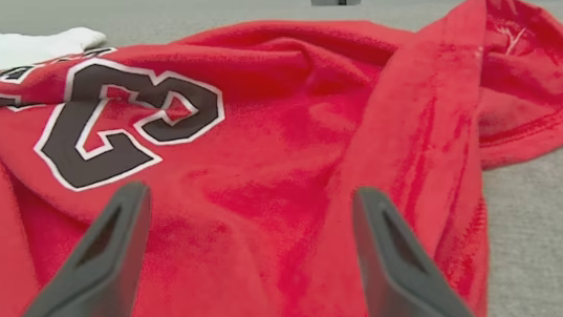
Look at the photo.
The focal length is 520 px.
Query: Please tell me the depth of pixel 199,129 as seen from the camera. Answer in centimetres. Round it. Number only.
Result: 23
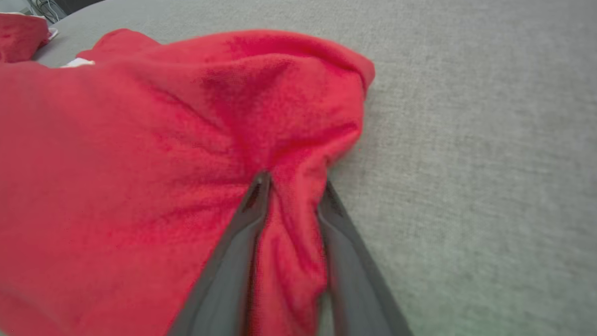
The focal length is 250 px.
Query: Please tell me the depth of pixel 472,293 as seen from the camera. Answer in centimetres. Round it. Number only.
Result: 7
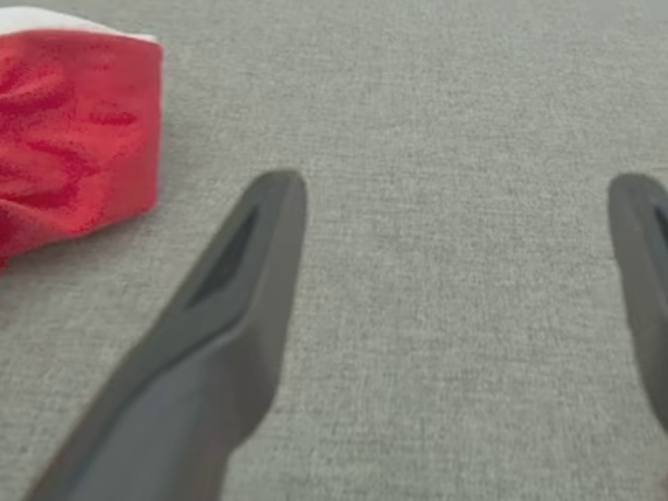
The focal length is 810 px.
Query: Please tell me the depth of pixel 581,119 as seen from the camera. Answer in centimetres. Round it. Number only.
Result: 28
